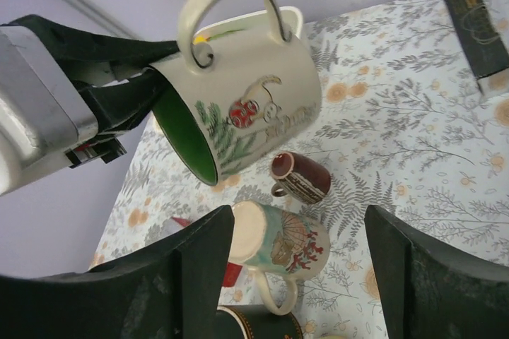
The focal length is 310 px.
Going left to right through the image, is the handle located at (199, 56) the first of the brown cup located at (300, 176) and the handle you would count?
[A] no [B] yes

B

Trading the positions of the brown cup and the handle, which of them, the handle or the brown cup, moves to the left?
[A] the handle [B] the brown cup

B

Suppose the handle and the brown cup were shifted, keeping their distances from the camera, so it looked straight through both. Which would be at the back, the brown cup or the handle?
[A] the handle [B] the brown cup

B

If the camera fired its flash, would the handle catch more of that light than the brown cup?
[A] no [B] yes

B

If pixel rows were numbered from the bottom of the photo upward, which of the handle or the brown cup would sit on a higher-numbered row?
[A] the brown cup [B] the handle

B

